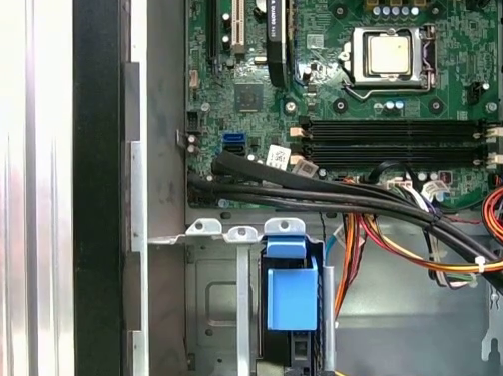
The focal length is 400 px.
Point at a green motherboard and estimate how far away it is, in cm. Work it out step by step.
Pixel: (233, 98)
Endpoints: (187, 80), (497, 80)
Apparent size = 497 - 187 = 310 px
Actual size ≈ 24.4 cm
Depth = focal length * actual size / apparent size = 400 * 24.4 / 310 = 31.5 cm
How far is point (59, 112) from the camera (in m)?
0.325
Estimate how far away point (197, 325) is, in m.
0.320
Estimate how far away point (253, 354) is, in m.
0.171
